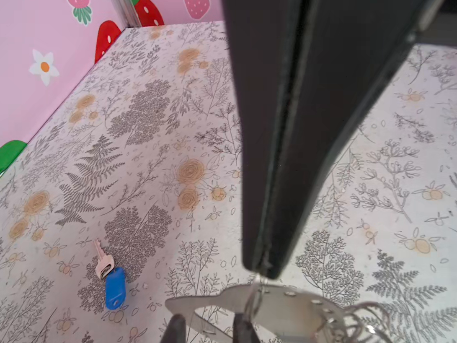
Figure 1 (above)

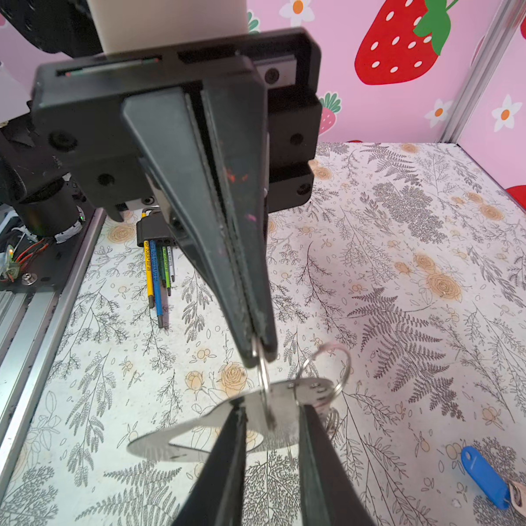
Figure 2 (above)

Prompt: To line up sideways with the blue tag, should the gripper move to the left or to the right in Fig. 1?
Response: left

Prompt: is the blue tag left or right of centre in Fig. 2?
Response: right

